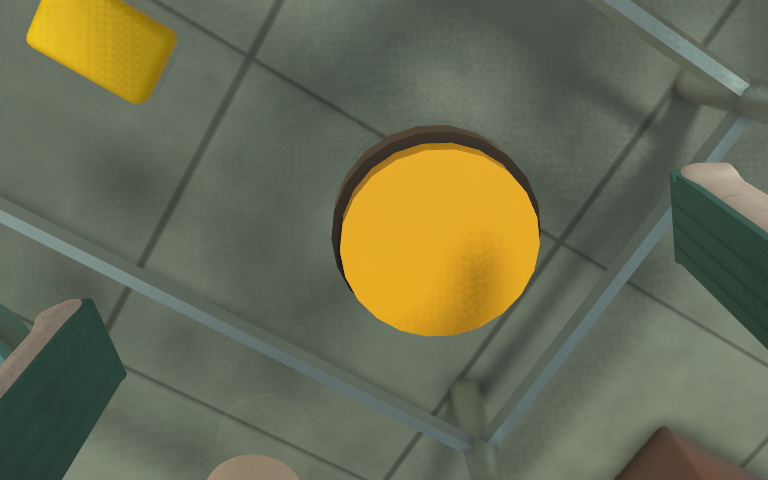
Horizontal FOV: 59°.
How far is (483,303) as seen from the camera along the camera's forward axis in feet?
1.154

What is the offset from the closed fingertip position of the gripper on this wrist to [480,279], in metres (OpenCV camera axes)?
(0.050, 0.011, 0.175)

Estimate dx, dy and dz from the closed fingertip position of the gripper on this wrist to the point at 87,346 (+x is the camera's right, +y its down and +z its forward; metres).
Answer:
(-0.071, 0.016, -0.007)

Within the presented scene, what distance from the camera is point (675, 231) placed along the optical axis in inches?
6.46

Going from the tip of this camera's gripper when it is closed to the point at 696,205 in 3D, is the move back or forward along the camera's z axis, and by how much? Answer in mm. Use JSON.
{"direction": "back", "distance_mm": 24}

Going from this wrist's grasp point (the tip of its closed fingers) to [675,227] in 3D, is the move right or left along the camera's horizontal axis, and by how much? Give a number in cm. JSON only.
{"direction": "right", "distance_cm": 7.0}

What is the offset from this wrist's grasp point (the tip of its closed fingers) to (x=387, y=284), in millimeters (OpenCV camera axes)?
(2, 13, 174)

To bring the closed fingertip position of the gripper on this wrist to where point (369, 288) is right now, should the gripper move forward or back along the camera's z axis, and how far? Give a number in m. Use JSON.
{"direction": "forward", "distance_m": 0.174}

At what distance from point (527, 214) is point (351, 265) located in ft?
0.298

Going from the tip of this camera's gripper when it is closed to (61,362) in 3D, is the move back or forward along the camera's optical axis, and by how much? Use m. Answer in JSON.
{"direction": "back", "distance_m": 0.019}

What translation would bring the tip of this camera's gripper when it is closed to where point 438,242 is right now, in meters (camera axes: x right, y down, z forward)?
(0.028, -0.008, 0.167)

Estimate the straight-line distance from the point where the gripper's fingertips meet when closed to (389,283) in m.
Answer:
0.174

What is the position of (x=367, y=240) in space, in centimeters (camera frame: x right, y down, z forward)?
(-0.8, 0.0, 33.8)

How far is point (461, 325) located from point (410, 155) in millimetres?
95

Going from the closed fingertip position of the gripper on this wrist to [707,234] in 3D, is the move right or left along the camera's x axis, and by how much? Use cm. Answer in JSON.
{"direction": "right", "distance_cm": 7.0}

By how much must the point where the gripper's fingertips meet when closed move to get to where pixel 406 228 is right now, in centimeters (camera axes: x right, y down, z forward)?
(1.2, -1.5, 16.4)

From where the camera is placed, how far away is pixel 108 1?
1.035 ft

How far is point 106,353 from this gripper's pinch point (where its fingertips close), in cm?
7.2

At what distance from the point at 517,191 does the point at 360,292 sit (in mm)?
93

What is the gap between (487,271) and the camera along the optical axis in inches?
13.61
